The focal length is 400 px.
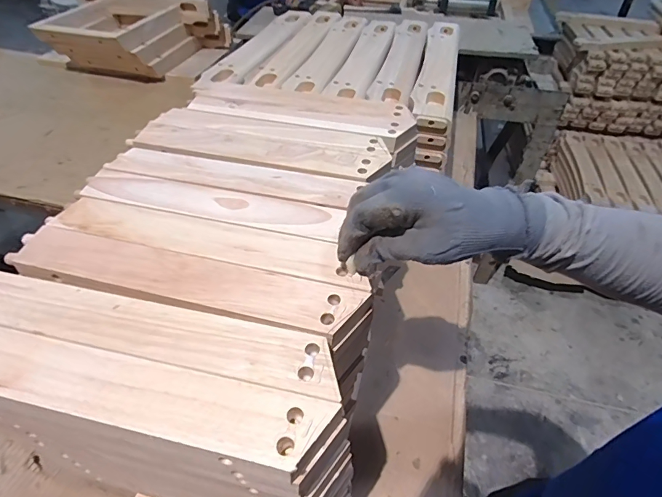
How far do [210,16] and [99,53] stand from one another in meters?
0.339

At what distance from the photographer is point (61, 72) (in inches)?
48.35

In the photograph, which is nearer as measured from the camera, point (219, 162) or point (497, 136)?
point (219, 162)

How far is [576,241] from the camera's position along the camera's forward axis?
290mm

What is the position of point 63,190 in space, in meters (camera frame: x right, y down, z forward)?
(-0.552, -0.120, 0.820)

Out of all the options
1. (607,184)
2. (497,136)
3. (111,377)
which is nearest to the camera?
(111,377)

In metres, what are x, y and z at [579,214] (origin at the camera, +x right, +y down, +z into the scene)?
(0.182, -0.025, 0.291)

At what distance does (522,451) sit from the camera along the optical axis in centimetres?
122.1

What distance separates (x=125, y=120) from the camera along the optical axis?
1.009m

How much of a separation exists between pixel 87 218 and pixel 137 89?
0.956 metres

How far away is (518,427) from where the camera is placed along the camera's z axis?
1266 mm

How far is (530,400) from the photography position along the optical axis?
1.318 meters

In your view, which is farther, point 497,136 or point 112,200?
point 497,136

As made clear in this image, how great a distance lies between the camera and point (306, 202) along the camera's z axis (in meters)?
0.379

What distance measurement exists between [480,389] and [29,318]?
1.363 m

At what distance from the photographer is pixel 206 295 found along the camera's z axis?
301 millimetres

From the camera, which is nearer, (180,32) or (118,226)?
(118,226)

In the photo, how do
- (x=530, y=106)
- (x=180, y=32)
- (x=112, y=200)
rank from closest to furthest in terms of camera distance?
(x=112, y=200) → (x=530, y=106) → (x=180, y=32)

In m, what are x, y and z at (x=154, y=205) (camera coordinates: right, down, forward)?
(-0.166, -0.041, 0.374)

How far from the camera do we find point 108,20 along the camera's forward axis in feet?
4.154

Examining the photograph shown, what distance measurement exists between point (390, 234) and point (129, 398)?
0.663 ft

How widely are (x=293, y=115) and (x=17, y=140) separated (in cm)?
85.6

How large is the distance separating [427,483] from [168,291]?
364 mm
